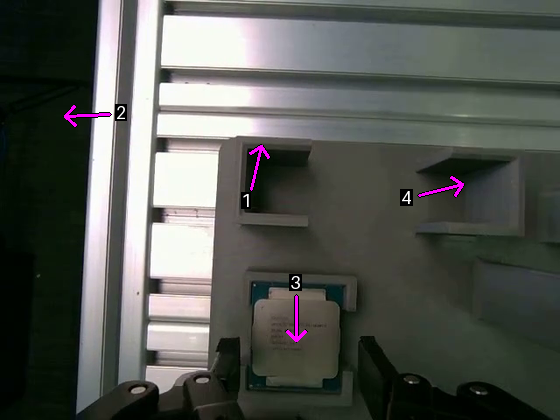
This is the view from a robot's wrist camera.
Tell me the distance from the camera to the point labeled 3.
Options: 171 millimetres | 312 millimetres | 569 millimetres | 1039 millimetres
171 millimetres
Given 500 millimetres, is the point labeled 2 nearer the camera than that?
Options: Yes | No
No
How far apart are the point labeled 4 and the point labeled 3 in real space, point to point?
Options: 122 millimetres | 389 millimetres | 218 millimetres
122 millimetres
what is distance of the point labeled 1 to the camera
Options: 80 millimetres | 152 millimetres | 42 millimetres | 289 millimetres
152 millimetres
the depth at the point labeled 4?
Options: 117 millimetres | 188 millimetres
188 millimetres
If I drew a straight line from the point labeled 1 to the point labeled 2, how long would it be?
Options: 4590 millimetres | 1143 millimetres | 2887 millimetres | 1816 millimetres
1143 millimetres
